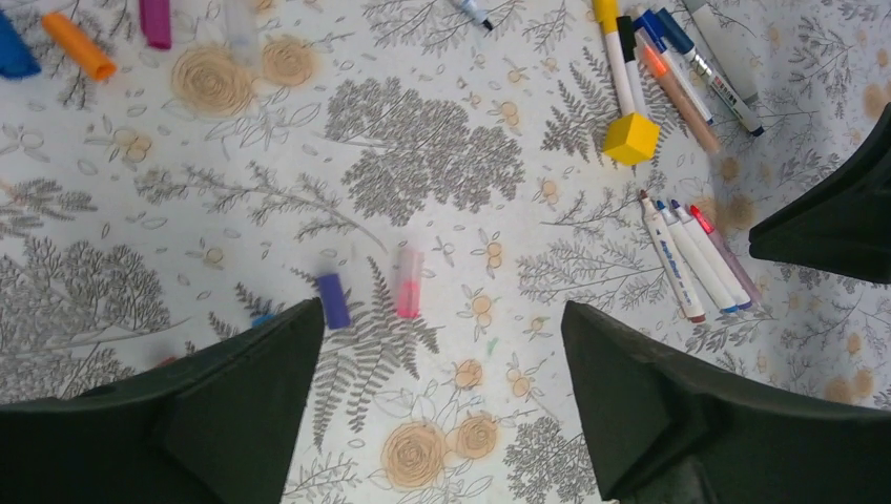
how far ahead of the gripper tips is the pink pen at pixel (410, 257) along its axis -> About 3.7 in
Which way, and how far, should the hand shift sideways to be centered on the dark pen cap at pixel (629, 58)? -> Right: 5.4 in
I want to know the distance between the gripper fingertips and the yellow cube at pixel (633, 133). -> About 9.1 in
